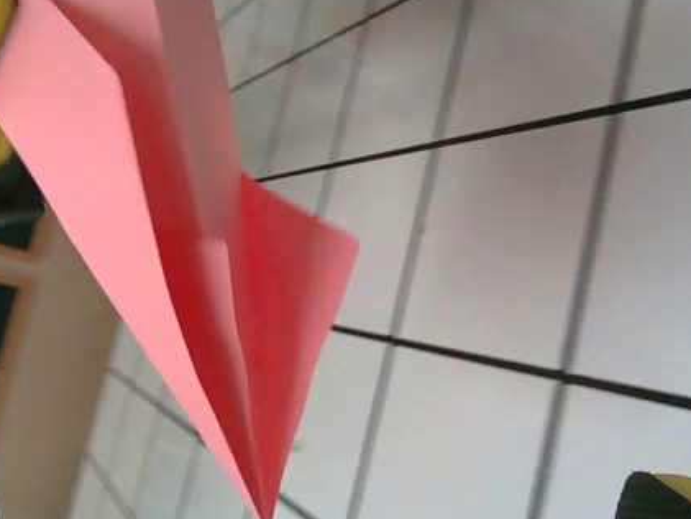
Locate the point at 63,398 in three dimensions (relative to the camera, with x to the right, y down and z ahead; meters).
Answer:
(-0.339, 0.167, 0.747)

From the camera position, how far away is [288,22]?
0.538m

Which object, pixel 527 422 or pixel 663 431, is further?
pixel 527 422

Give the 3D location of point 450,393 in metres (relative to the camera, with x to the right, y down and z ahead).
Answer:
(0.044, 0.057, 0.276)

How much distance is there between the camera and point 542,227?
0.260m

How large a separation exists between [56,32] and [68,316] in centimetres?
65.8

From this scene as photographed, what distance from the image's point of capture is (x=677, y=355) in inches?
8.01

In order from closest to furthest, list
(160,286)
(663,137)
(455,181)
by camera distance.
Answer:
(160,286), (663,137), (455,181)

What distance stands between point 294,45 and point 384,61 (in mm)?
148

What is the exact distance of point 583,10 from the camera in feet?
0.895

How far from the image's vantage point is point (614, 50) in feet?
0.834

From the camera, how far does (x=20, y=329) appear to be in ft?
2.387

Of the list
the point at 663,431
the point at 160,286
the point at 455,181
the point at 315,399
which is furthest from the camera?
the point at 315,399

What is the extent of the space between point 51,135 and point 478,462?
7.54 inches

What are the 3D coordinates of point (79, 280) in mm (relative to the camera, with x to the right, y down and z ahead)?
(-322, 25, 759)

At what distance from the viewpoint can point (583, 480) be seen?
8.53 inches

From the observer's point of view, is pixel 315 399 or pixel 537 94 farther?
pixel 315 399

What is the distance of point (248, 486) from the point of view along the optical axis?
0.596ft

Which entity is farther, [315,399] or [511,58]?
[315,399]

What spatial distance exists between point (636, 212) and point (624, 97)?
0.151 ft

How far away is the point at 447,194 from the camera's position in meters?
0.313

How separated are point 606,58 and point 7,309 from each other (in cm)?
69.1
